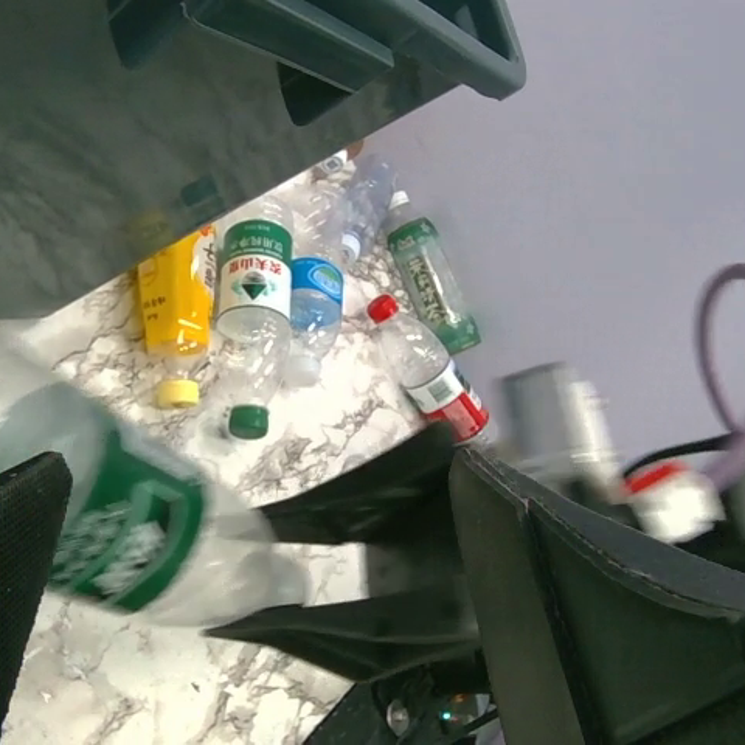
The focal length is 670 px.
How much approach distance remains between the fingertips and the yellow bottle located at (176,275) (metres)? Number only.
0.307
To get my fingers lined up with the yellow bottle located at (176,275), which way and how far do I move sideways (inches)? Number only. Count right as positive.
-3.0
